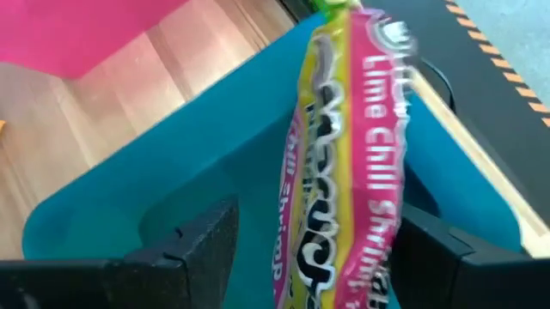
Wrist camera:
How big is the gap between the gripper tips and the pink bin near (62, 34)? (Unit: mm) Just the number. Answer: 193
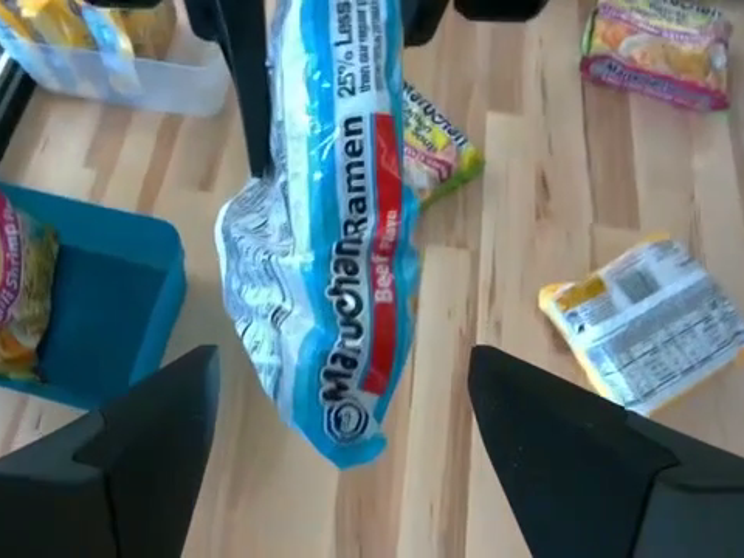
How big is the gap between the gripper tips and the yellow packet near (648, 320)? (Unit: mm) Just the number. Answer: 330
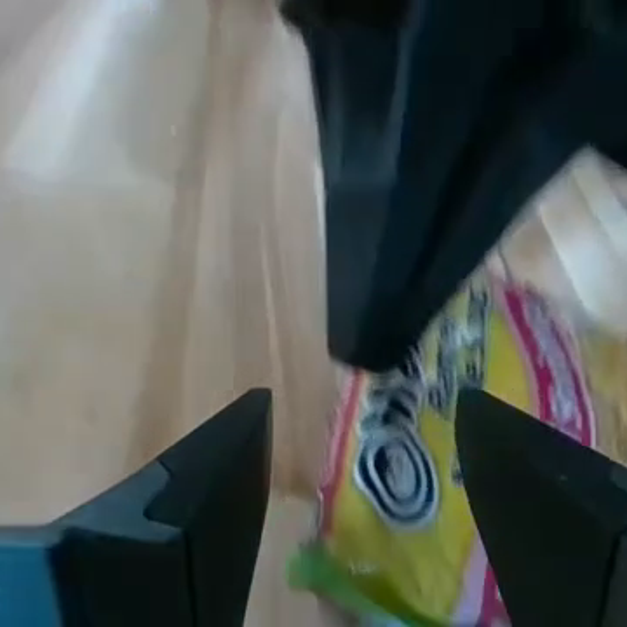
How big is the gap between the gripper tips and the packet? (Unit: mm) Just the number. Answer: 27
